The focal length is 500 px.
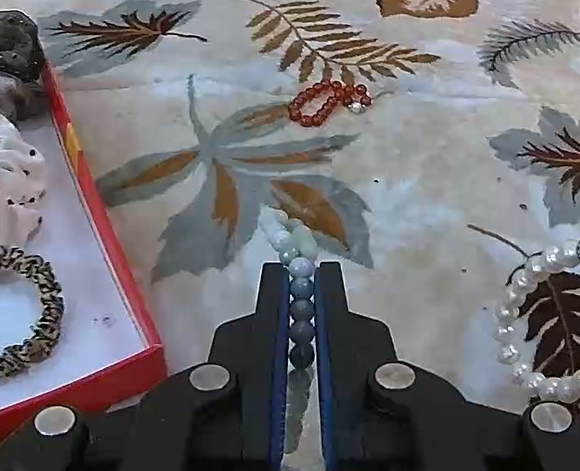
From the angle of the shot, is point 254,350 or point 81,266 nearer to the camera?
point 254,350

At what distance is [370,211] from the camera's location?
273 mm

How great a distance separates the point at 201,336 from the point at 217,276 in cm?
3.4

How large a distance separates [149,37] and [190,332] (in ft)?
0.85

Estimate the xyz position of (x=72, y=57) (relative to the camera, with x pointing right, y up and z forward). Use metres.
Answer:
(-0.164, 0.127, 0.332)

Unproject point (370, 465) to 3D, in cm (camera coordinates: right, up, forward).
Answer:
(1.2, -3.7, 7.3)

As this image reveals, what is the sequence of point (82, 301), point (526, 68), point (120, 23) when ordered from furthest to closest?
point (526, 68)
point (120, 23)
point (82, 301)

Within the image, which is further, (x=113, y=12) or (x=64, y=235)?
(x=113, y=12)

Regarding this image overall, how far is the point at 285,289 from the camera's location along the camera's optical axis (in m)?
0.11

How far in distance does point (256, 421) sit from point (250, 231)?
17.6 centimetres

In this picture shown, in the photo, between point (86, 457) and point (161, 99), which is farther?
point (161, 99)

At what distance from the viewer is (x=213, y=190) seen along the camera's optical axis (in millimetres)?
266

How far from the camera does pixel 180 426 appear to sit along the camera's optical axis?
0.07 meters

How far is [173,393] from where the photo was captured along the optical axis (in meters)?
0.08

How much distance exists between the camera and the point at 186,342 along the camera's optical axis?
0.20 m

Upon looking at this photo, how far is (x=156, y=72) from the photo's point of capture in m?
0.32

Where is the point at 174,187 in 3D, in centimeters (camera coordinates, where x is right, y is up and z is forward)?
(-6.2, 2.5, 26.3)

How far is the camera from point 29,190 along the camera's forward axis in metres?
0.22

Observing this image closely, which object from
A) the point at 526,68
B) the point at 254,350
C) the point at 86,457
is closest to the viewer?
the point at 86,457

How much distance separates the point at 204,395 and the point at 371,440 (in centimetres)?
2.8

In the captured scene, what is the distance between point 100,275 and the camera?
0.695 feet

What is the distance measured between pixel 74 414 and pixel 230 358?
32mm

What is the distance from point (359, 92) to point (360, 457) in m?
0.31
